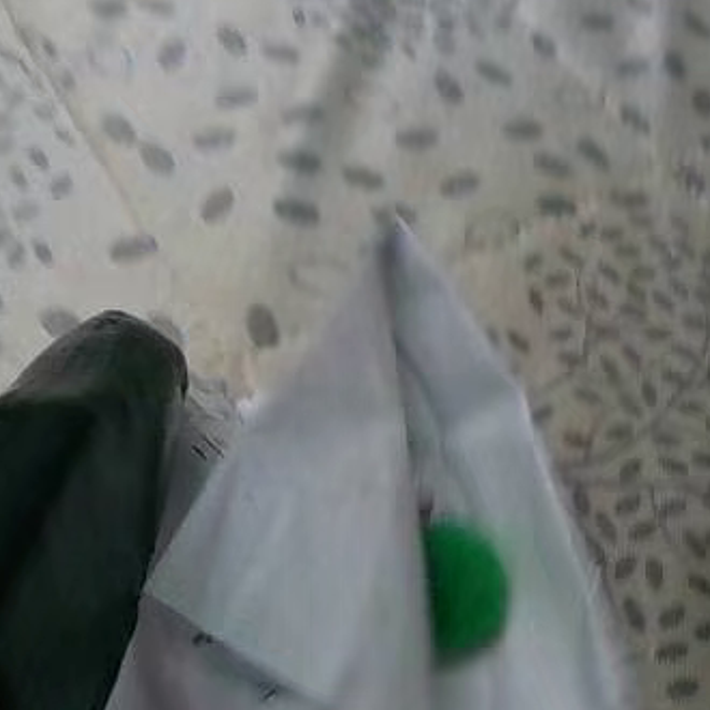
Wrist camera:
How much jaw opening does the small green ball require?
1.3 cm
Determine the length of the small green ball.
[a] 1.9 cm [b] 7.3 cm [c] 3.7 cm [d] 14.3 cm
a
